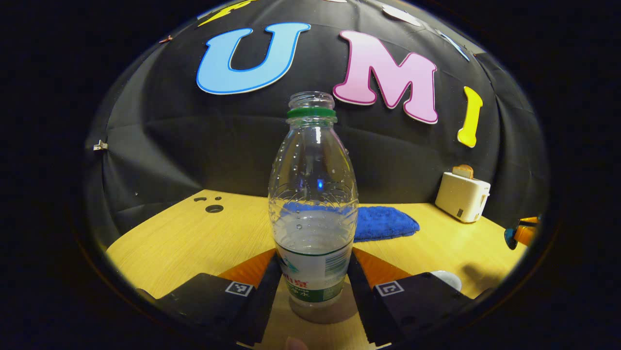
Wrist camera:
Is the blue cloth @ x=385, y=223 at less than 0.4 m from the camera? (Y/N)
Y
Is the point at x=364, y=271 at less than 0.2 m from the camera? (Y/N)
Y
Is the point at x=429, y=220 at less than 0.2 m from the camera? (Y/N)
N
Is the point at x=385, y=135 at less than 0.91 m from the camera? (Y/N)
Y
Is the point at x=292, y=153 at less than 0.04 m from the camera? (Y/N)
N
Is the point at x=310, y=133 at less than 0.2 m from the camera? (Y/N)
Y
